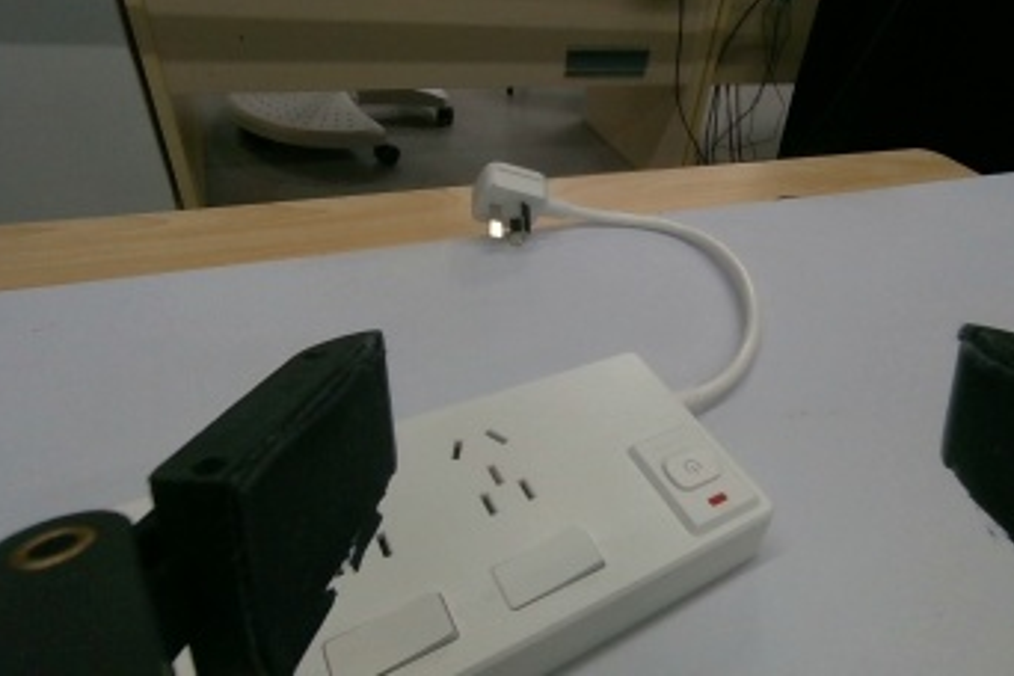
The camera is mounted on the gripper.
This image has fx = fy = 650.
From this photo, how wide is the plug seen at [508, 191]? ~1.4 inches
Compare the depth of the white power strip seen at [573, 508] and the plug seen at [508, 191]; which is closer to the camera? the white power strip
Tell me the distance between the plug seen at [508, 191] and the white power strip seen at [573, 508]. ~7.7 inches
